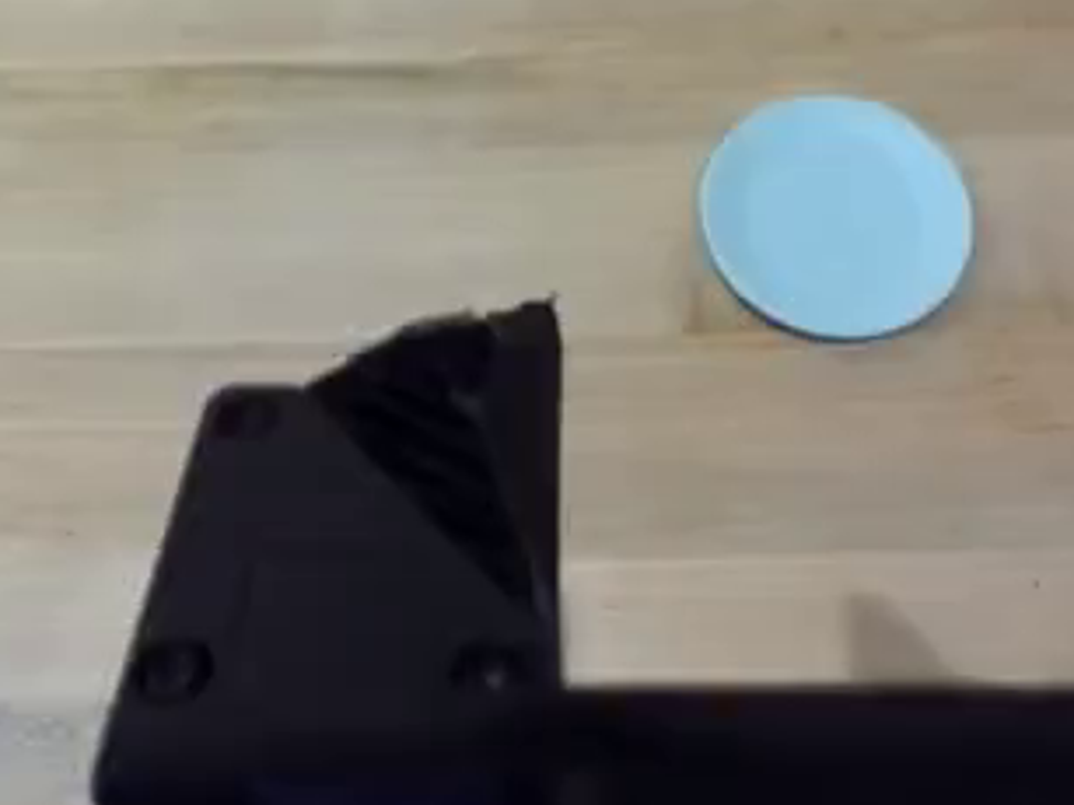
Determine whether the small sky-blue round plate seen at (830,197) is narrower than 0.2 m. Answer yes or no.
Answer: yes
